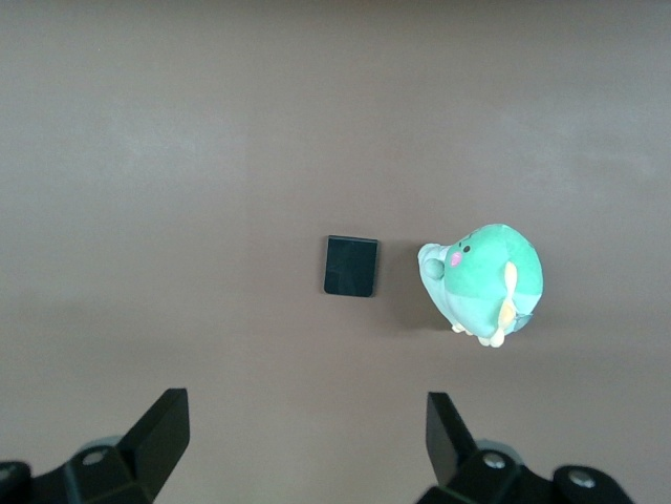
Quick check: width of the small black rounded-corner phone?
about 0.075 m

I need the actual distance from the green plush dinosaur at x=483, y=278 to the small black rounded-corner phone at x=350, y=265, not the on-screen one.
about 0.221 m

